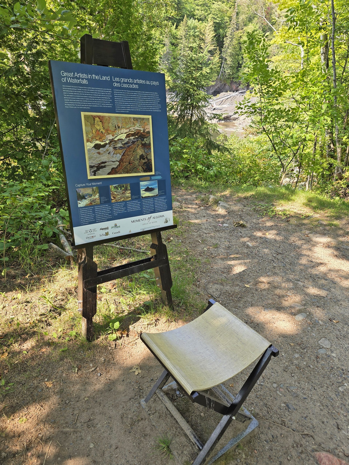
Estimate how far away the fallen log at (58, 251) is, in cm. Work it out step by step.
Opposite edges: (48, 243), (70, 259)
Physical size ~ 35.1 cm
Size in the image = sqrt((70 - 48)**2 + (259 - 243)**2) = 27 px
Focal length ~ 280 px
Depth = focal length * physical size / size in the image = 280 * 35.1 / 27 = 364.0 cm
